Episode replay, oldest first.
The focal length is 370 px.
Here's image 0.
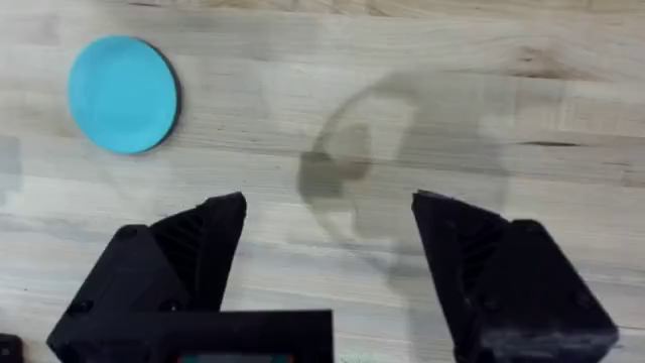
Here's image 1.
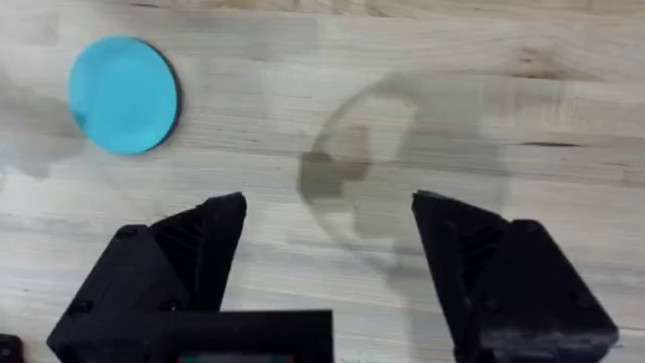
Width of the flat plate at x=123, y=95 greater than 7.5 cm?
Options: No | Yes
Yes

